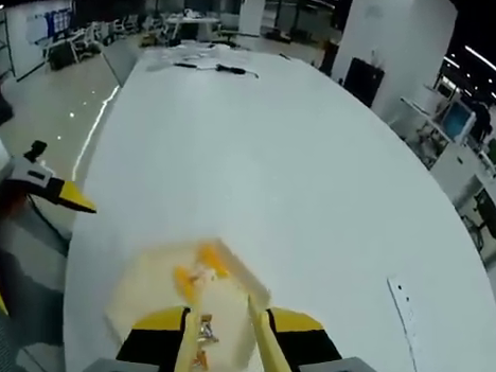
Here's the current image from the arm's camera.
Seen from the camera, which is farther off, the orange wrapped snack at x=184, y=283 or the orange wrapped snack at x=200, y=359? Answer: the orange wrapped snack at x=184, y=283
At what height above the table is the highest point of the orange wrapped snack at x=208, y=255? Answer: approximately 2.6 cm
